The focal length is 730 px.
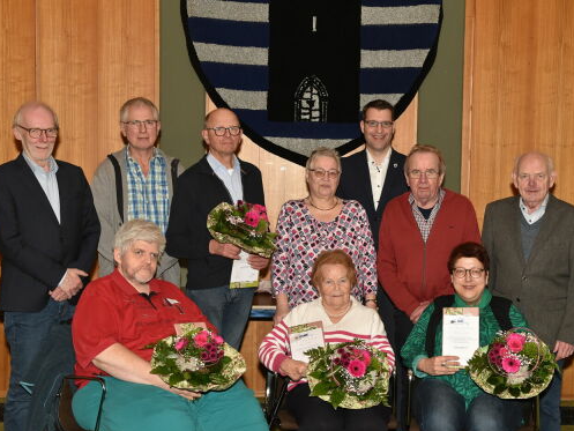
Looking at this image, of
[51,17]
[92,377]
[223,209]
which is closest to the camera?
[92,377]

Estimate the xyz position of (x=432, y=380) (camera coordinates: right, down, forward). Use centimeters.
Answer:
(72, 82, 359)

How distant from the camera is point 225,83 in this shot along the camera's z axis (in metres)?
5.43

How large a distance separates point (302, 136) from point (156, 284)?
218 centimetres

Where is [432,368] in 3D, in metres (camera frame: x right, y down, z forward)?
(0.70, 0.73, 3.49)

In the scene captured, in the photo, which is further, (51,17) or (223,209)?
(51,17)

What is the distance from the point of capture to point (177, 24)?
546 centimetres

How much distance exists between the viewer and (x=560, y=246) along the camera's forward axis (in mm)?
3944

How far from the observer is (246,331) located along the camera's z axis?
222 inches

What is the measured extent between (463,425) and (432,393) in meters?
0.21

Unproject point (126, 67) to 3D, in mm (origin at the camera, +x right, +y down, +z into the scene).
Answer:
(-1181, -1089, 5452)

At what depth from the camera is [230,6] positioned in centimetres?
540

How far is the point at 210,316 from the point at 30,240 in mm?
1049

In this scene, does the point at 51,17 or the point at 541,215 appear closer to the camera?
the point at 541,215

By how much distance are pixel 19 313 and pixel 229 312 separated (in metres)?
1.13

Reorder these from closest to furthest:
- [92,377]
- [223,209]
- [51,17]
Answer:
1. [92,377]
2. [223,209]
3. [51,17]

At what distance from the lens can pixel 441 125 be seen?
553cm

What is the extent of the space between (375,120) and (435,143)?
4.44 feet

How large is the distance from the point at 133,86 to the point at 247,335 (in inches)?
81.3

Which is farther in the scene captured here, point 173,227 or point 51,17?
point 51,17

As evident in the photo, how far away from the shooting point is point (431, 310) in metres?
3.68

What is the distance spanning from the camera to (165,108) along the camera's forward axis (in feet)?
18.1

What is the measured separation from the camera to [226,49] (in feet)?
17.8
